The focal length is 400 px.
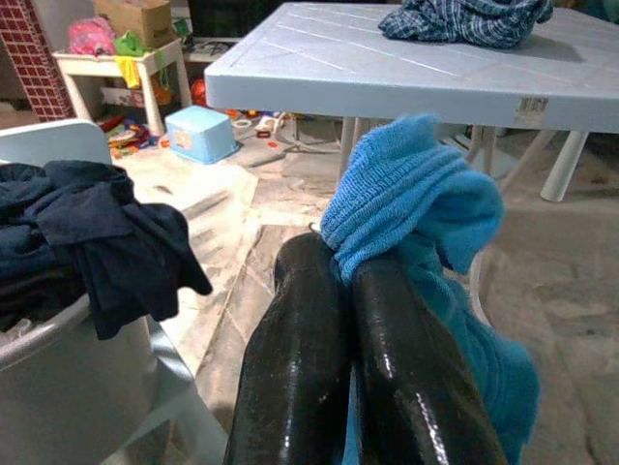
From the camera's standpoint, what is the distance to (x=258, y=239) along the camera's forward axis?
142.1 cm

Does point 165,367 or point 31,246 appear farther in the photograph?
point 165,367

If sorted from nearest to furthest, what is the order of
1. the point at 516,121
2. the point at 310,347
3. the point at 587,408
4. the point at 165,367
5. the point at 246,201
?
the point at 310,347, the point at 516,121, the point at 165,367, the point at 587,408, the point at 246,201

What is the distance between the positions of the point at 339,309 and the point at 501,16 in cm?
68.5

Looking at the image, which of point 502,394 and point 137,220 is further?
point 137,220

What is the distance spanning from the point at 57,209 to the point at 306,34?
500 mm

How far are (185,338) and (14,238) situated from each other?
771 mm

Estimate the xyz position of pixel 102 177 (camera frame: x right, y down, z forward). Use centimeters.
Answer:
(-23.2, -6.0, 43.3)

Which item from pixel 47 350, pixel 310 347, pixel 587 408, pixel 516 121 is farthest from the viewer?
pixel 587 408

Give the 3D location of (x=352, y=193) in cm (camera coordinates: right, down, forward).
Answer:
(0.9, -0.8, 8.6)

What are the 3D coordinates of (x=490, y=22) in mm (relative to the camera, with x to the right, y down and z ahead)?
(273, -321, 604)

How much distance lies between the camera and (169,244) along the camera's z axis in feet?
1.407

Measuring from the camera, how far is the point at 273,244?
140.2 cm

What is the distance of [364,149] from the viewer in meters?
0.088

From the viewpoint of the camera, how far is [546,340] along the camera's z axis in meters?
1.075

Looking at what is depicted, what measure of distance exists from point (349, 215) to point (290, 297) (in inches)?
0.93

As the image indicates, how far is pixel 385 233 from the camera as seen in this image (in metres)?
0.085

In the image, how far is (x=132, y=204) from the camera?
42.6 centimetres

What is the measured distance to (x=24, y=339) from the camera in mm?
344

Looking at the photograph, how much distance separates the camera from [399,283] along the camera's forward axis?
74mm

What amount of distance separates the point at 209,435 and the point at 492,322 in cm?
80.5
